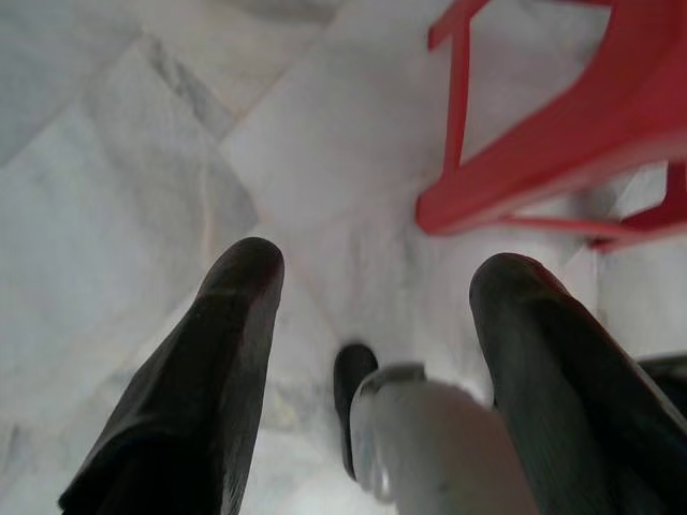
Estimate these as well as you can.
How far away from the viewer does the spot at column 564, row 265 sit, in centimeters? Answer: Around 70 cm.
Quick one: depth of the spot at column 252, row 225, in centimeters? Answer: Around 67 cm.
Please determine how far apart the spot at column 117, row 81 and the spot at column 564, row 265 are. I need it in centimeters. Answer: Around 76 cm.
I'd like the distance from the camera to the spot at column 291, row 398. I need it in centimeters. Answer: Around 66 cm.
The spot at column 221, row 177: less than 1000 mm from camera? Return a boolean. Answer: True
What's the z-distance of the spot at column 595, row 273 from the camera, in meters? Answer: Around 0.71 m.
